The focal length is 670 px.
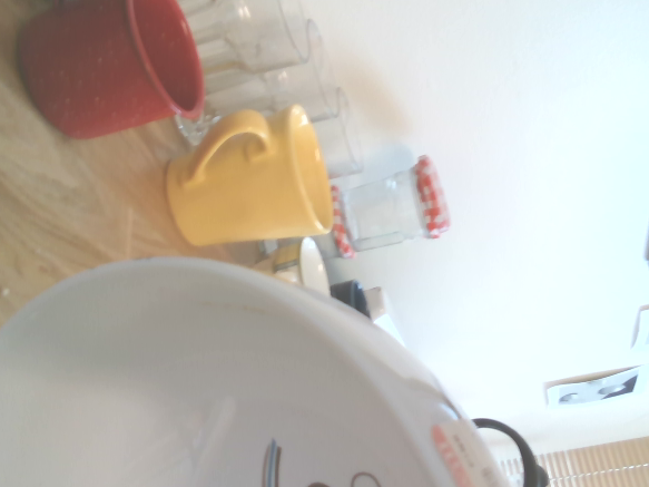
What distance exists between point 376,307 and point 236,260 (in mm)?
179

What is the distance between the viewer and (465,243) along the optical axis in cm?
85.1

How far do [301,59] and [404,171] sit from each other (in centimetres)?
19.7

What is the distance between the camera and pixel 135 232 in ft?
1.519

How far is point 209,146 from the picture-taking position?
0.482 metres

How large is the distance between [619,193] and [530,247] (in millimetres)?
126

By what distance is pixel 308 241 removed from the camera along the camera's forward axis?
23.59 inches

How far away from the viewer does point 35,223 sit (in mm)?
362

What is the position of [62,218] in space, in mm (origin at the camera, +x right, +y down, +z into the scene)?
(-149, -14, 387)

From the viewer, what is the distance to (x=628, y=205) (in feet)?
2.753

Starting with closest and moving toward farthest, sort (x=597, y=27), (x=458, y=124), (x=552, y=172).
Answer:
(x=597, y=27) → (x=458, y=124) → (x=552, y=172)

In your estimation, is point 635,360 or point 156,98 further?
point 635,360

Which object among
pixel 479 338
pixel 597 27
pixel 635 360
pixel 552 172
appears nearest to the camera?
pixel 597 27

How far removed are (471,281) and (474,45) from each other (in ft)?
1.269

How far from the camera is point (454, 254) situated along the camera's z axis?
0.867 meters

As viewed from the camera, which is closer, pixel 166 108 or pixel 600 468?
pixel 166 108

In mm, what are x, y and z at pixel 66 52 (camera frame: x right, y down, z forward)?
(-142, -105, 374)

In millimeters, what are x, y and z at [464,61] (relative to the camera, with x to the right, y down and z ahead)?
(131, -170, 633)

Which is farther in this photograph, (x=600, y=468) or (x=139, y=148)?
(x=600, y=468)

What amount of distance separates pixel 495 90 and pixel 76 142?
0.413 m

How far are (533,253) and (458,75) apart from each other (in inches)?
13.20

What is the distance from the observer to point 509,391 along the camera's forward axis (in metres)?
1.247

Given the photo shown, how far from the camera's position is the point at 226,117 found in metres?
0.475
